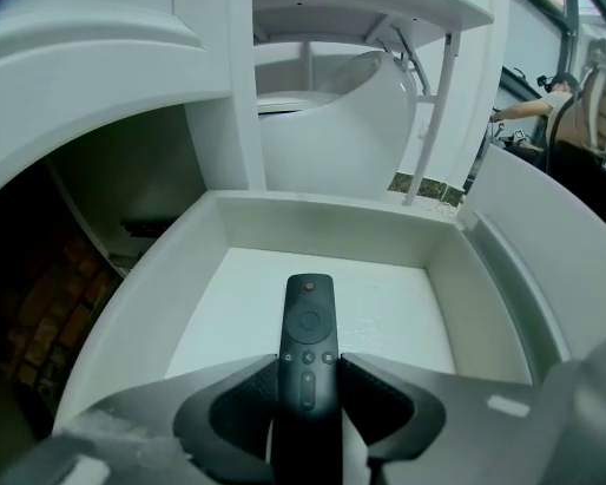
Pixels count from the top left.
3D distance between the point at (314, 407) and the remote control at (308, 382): 1.4 centimetres
the remote control at (308, 382) distance from viewpoint: 8.1 centimetres
sensor-to-point at (375, 367) distance: 6.7 centimetres
camera range to the point at (388, 220): 13.9 centimetres
distance camera to the point at (427, 338): 11.4 centimetres
closer to camera (the point at (314, 407) vs the point at (320, 109)): the point at (314, 407)
